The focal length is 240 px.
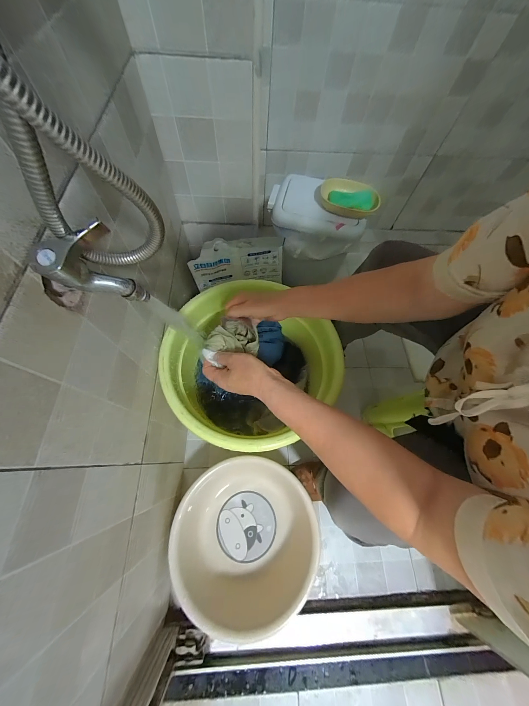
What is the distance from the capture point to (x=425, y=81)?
0.731m

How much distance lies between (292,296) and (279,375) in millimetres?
146

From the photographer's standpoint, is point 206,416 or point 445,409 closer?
point 445,409

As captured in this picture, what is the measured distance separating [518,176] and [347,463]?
139.0cm

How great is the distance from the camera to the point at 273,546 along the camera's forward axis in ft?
1.950

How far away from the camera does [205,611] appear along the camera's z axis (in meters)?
0.478

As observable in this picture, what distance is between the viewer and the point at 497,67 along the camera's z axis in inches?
26.47

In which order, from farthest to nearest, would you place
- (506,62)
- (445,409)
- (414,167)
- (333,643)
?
1. (414,167)
2. (506,62)
3. (333,643)
4. (445,409)

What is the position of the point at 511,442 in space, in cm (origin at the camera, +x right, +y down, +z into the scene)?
(21.9, 7.9, 21.1)

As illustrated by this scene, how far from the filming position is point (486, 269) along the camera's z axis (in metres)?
0.257

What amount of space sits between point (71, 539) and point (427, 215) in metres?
1.491

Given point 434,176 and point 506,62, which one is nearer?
point 506,62

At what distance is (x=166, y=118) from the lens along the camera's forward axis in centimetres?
45.8

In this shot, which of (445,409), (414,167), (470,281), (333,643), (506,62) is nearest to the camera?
(470,281)

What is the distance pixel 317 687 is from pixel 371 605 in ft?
0.609

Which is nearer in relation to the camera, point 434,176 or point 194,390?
point 194,390

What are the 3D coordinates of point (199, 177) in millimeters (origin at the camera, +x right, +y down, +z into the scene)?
(-150, -407, 555)

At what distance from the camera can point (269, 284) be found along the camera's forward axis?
1.817 feet

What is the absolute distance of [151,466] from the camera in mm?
451

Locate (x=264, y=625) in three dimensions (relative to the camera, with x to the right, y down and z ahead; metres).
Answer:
(0.000, 0.539, 0.473)

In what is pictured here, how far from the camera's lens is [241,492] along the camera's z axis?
65.0cm

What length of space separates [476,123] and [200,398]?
4.003ft

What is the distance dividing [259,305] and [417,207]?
1.069 metres
